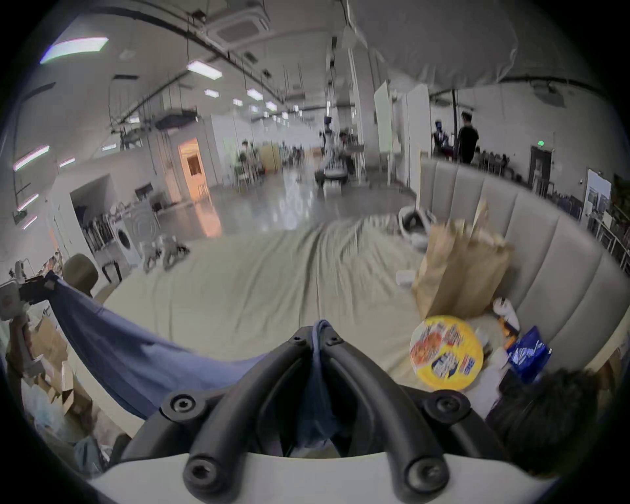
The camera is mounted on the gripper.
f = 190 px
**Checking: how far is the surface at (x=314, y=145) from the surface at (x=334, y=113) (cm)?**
144.2 centimetres.

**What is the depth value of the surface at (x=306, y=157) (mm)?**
6315 millimetres.

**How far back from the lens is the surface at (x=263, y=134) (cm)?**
589.3 centimetres.

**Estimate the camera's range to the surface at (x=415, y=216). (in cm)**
81.4 centimetres.

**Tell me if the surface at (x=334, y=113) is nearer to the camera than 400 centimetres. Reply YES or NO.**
NO.

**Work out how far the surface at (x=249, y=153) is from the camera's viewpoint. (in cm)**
568.5 centimetres.

